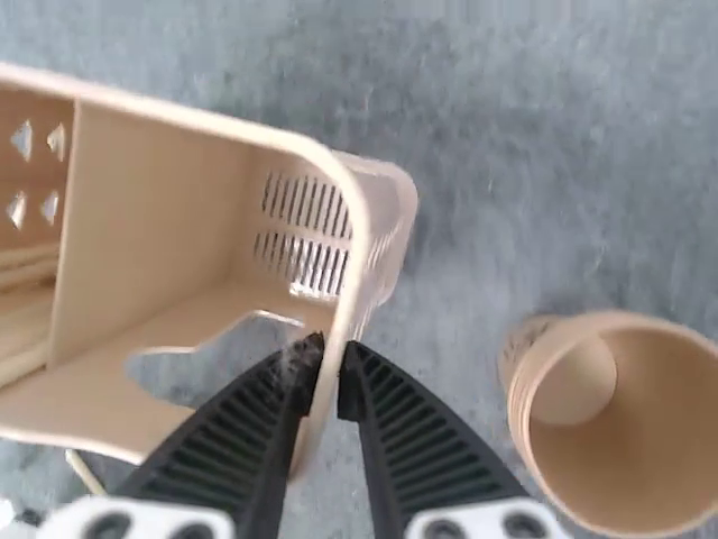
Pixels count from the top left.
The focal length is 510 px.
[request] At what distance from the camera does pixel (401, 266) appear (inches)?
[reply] 11.2 in
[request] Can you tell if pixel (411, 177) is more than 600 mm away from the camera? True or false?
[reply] False
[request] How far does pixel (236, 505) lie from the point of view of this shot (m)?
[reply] 0.081 m
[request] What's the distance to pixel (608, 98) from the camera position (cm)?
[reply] 27.6 cm
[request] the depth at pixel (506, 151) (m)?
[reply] 0.282 m
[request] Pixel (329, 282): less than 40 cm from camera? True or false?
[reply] True
